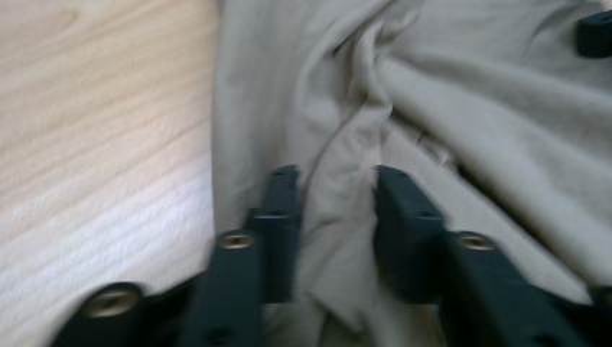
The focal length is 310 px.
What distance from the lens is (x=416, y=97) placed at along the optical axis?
15.5cm

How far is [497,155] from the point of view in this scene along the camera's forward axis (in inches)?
5.49

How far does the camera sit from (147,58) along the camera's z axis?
15.9cm

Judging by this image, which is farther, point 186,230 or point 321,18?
point 321,18

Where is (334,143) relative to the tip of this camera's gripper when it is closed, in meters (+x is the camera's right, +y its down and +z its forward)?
(0.002, -0.020, 0.013)

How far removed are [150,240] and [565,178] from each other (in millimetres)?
177

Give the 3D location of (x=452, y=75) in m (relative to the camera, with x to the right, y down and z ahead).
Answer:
(0.079, -0.053, 0.168)

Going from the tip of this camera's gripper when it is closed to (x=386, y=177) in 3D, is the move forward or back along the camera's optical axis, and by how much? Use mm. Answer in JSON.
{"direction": "back", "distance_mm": 17}

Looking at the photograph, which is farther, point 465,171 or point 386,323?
point 465,171

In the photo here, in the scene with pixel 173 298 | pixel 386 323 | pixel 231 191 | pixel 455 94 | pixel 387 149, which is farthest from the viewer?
pixel 455 94

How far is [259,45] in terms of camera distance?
0.530 feet

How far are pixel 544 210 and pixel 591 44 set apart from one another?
11.6 cm

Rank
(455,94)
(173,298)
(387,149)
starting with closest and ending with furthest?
(173,298), (387,149), (455,94)

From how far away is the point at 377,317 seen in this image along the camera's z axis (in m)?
0.091

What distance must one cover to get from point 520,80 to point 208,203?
0.171 metres

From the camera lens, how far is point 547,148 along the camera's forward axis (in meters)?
0.148

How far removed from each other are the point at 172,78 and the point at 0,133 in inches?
2.88

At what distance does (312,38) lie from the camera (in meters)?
0.162

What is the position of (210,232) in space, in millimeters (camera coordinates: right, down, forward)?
(-37, 22, 121)

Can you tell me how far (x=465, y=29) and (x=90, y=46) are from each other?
0.678 ft

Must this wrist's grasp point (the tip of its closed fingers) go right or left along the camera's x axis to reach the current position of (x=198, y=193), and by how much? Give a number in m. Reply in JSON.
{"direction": "left", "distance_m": 0.055}

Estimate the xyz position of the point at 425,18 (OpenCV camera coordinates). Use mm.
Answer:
(70, -92, 183)

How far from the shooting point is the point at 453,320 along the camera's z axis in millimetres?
65

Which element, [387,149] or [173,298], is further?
[387,149]

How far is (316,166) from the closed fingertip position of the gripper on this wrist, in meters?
0.013

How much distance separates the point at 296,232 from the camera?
84mm

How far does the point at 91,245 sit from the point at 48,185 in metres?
0.032
